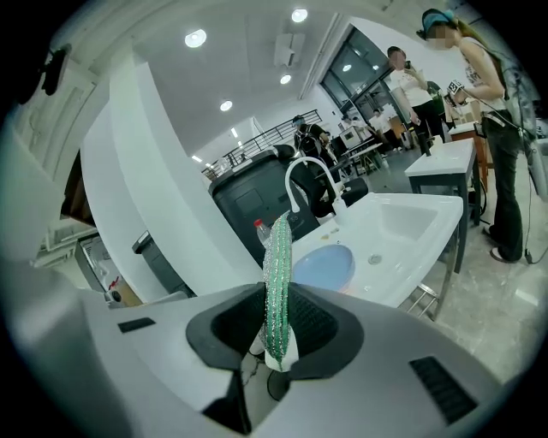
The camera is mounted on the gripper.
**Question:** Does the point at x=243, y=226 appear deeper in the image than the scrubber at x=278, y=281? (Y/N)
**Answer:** Y.

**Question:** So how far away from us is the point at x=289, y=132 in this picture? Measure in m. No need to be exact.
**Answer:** About 5.33m.

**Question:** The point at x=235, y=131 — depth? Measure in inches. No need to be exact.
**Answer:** About 200in.

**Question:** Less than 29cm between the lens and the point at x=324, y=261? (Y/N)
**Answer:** N.

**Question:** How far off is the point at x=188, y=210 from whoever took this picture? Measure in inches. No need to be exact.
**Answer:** About 14in.

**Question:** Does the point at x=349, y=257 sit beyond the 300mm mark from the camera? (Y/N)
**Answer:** Y.

